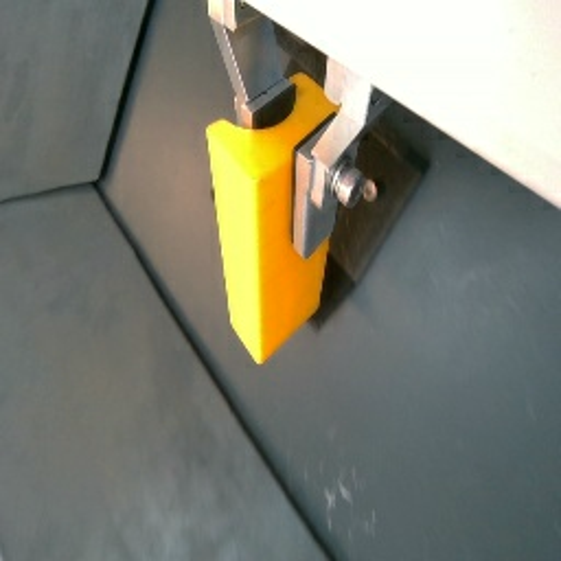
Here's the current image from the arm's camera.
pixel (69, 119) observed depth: 367 millimeters.
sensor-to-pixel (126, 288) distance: 362 millimeters.
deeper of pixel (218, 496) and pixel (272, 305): Pixel (218, 496).
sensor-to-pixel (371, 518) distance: 264 millimeters.
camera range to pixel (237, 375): 323 millimeters.
